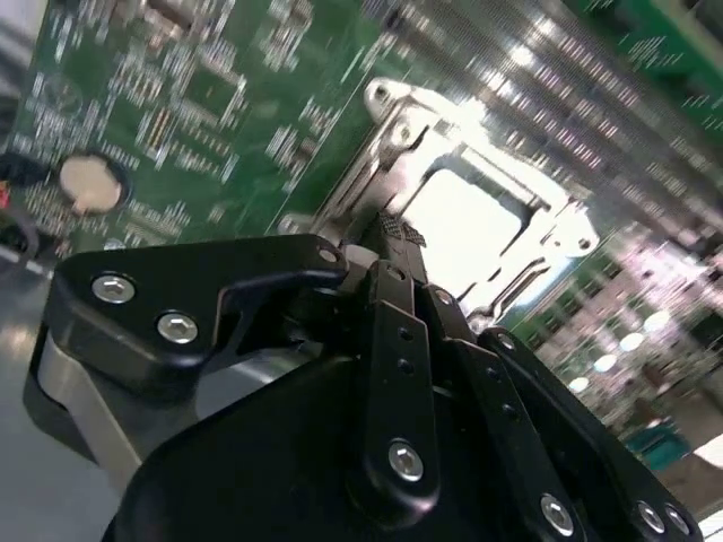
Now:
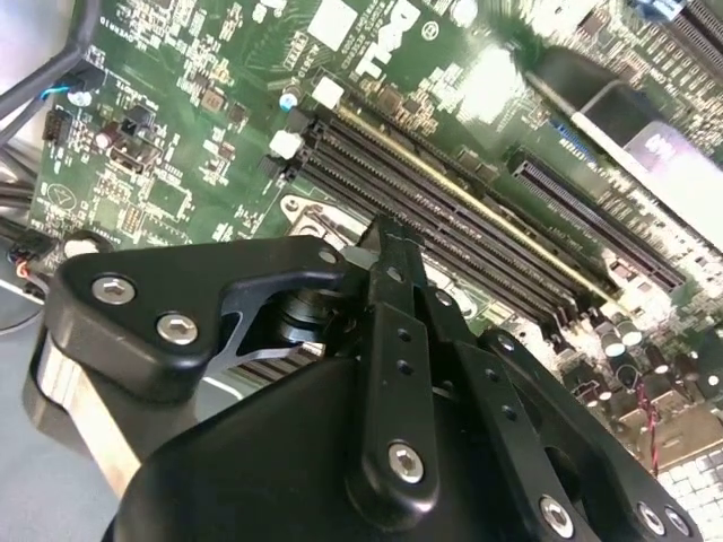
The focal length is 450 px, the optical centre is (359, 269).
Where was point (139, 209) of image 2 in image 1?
[170, 113]
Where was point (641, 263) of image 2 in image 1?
out of view
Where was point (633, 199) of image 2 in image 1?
out of view
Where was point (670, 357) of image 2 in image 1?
out of view
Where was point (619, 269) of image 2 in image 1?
out of view
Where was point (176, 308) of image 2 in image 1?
on the gripper
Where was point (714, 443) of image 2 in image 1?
out of view
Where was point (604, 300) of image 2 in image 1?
out of view
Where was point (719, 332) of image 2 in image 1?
out of view
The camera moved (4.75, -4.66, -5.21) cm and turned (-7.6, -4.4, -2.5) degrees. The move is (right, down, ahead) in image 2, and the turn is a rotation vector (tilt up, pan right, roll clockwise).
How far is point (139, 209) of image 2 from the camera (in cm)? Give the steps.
Same point in image 1: (170, 113)
Lens distortion: small
Corrected for the turn = (170, 113) rotated by (7.6, 4.4, 2.5) degrees = (208, 40)
Disparity in y = 40 - 209 = -169 px
Pixels from centre = 40 - 269 = -229 px
Depth = (focal length * move down - pixels from centre * move ahead) / disparity = (450 * (-4.66) - (-229) * (-5.21)) / (-169) = (-2097 - 1193.09) / (-169) = -3290.09 / (-169) = 19.5 cm
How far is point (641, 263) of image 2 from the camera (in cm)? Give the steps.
Same point in image 1: out of view, so can't triangulate
Depth by eye ≈ 17.5 cm
